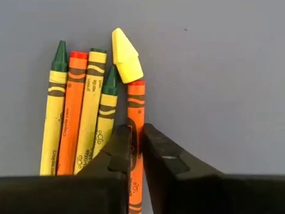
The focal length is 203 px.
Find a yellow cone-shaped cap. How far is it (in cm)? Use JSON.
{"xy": [126, 54], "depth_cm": 9.4}
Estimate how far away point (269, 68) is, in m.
0.112
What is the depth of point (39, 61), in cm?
9.6
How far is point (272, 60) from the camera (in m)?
0.112
